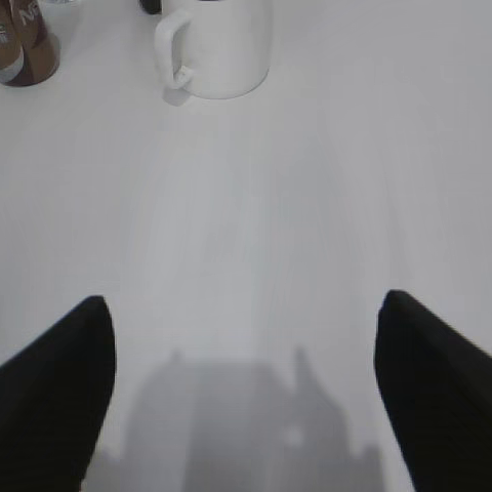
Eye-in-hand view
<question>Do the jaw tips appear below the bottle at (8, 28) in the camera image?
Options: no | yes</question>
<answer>yes</answer>
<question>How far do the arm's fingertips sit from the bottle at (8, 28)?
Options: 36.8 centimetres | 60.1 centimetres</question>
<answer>36.8 centimetres</answer>
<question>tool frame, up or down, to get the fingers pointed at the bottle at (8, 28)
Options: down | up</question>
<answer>up</answer>
